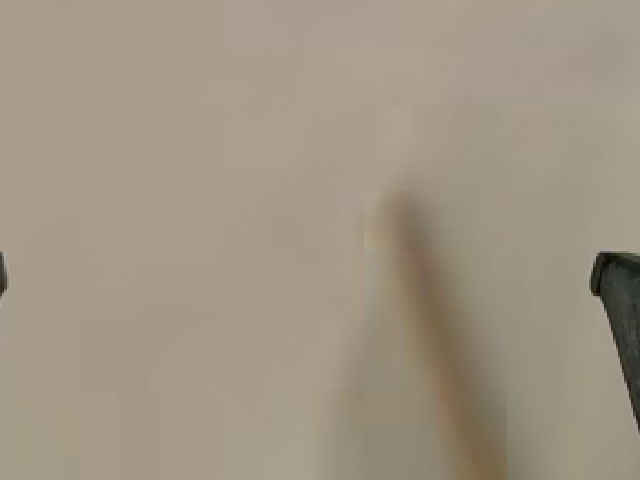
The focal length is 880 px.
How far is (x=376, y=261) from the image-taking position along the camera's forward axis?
184mm

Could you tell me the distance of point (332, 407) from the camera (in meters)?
0.166

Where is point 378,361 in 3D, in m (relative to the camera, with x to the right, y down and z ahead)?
(0.011, 0.023, 0.170)

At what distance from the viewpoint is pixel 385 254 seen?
18.5 cm

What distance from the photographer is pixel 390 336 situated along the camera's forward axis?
17.3 centimetres

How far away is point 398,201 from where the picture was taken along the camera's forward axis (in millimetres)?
192

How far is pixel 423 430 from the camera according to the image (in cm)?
16.0

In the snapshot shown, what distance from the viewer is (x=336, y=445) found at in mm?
161

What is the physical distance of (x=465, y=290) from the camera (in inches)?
6.93

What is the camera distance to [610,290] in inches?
4.16
